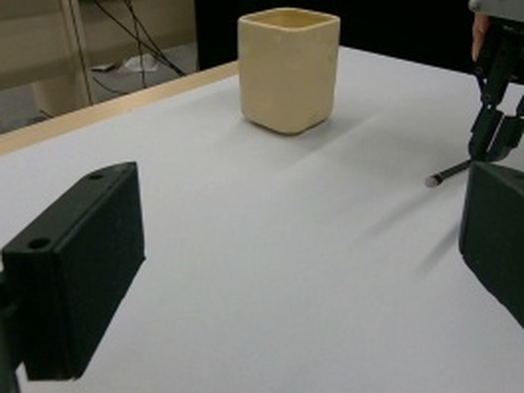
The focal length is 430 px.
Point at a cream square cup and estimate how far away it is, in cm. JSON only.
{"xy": [287, 36], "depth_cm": 39.8}
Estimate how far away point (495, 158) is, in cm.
33.3
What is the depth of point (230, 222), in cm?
32.4
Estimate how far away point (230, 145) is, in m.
0.43
